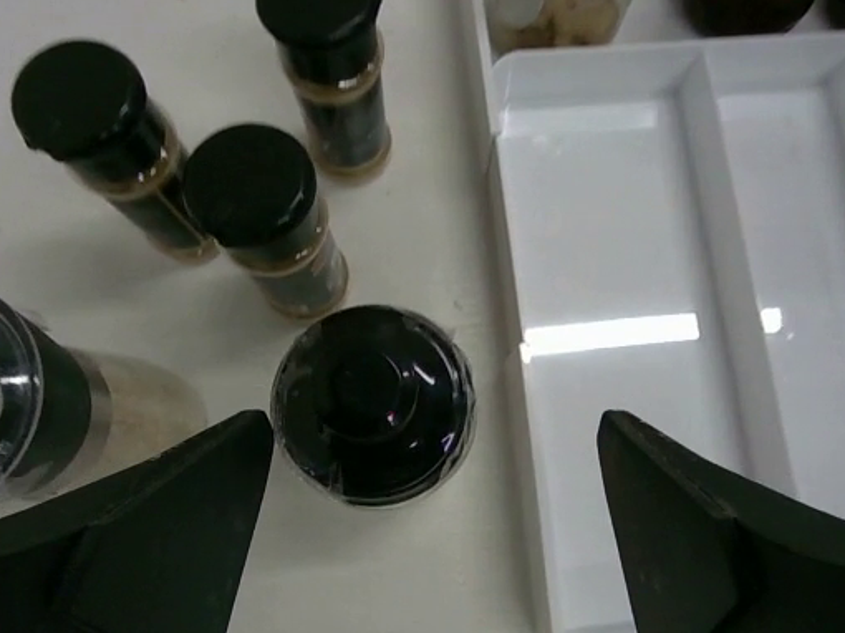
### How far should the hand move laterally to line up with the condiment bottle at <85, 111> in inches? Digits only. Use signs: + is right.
-4.3

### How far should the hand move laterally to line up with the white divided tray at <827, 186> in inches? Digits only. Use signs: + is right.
+7.5

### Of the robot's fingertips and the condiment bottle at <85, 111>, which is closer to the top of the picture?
the condiment bottle at <85, 111>

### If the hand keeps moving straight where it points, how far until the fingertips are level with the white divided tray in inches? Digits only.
7.2

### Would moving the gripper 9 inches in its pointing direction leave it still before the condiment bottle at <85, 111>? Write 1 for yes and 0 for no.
0

